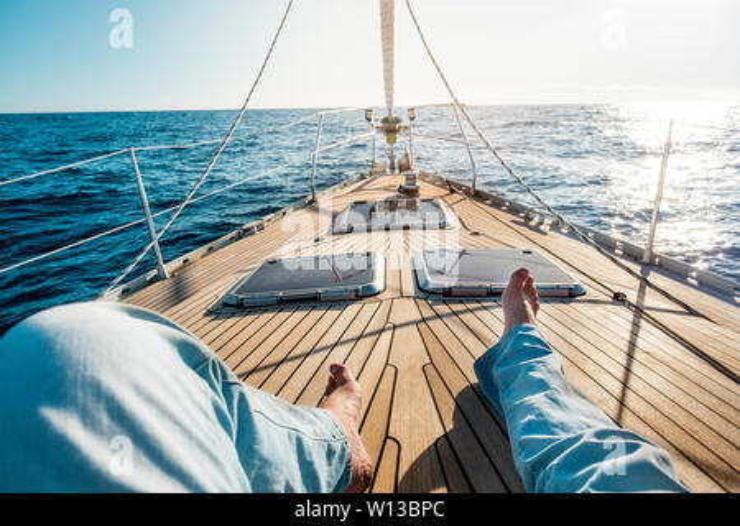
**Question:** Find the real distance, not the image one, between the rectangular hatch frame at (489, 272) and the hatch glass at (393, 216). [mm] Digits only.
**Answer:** 784

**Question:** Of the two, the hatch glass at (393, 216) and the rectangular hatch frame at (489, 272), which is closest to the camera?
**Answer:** rectangular hatch frame

